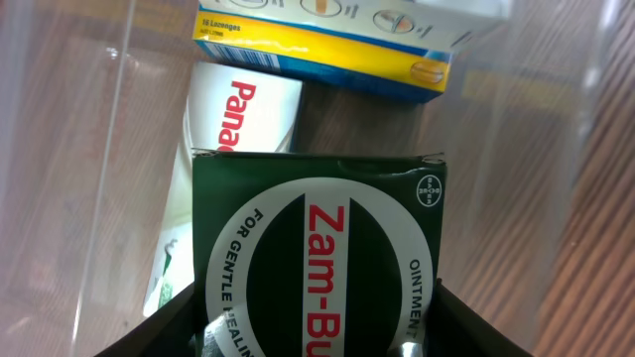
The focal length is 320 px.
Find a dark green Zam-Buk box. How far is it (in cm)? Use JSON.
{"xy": [318, 226], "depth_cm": 7.0}
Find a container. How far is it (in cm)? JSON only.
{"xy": [97, 56], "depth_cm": 17.1}
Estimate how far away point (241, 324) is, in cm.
7.1
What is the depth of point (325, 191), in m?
0.070
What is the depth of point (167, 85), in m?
0.171
